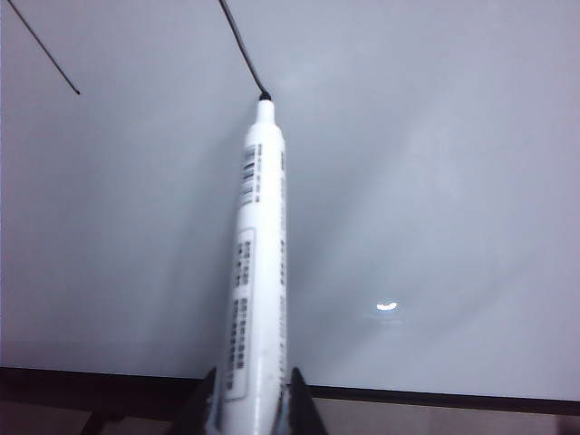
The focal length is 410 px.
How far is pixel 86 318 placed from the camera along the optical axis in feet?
1.104

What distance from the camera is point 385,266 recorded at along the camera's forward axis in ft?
0.694

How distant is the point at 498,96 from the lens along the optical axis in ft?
0.463

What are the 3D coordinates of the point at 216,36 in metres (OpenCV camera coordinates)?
(-0.029, -0.065, 0.150)

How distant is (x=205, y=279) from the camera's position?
258 millimetres

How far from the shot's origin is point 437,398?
283mm

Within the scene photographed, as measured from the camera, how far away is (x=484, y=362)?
0.247m

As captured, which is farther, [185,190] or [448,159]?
[185,190]

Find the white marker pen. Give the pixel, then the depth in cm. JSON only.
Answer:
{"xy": [258, 273], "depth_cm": 11.1}

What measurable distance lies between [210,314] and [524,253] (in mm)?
196

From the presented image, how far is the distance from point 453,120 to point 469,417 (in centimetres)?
21.9

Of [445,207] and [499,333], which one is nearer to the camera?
[445,207]

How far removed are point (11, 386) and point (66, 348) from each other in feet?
0.485

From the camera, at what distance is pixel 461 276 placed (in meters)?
0.204

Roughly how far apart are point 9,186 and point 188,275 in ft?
0.380

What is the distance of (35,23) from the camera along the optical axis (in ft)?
0.536

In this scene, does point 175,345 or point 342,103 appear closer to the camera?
point 342,103

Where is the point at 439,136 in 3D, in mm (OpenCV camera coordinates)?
(54, -30, 156)
